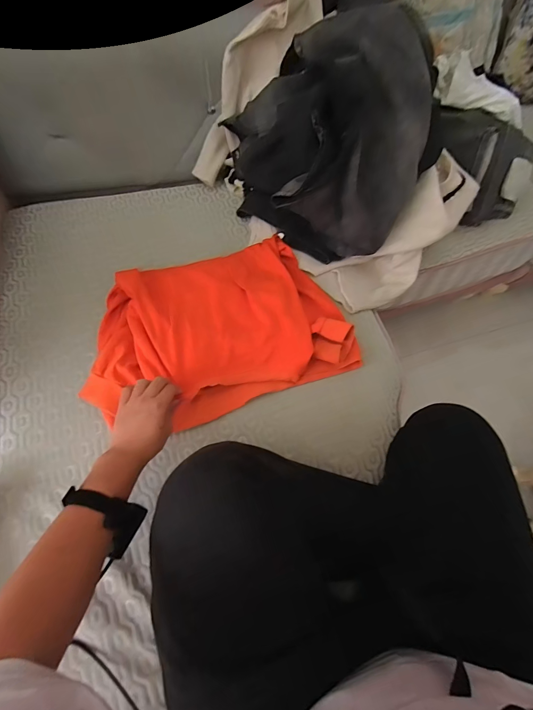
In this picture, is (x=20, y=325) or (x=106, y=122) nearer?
(x=20, y=325)

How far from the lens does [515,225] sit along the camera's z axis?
785mm

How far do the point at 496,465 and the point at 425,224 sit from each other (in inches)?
18.24

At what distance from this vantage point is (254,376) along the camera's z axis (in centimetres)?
57.3

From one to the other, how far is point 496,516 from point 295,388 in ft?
1.148

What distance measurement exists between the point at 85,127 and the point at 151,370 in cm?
61.0

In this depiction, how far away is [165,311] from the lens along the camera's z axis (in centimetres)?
60.2

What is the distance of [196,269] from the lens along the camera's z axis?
65.1cm

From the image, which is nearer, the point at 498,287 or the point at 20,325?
the point at 20,325

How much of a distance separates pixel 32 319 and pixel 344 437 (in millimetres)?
628

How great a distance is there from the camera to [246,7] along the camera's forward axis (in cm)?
67.8

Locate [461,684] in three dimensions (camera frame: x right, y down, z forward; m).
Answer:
(0.176, 0.298, 0.277)

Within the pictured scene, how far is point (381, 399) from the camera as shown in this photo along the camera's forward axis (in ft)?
1.945

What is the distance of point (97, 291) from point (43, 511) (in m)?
0.410

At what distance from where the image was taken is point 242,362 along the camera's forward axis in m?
0.581

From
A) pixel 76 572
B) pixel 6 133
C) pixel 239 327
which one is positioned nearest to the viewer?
pixel 76 572

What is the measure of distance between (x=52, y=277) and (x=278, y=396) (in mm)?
525

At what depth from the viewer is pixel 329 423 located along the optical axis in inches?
22.14

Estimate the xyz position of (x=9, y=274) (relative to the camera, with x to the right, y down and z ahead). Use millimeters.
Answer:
(-527, -163, 678)

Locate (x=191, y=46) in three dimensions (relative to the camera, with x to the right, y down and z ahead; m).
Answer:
(-0.155, -0.639, 0.713)

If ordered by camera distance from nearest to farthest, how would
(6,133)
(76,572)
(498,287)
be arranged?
1. (76,572)
2. (6,133)
3. (498,287)

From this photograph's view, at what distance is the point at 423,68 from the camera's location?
552 mm

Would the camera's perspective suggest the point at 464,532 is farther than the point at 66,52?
No
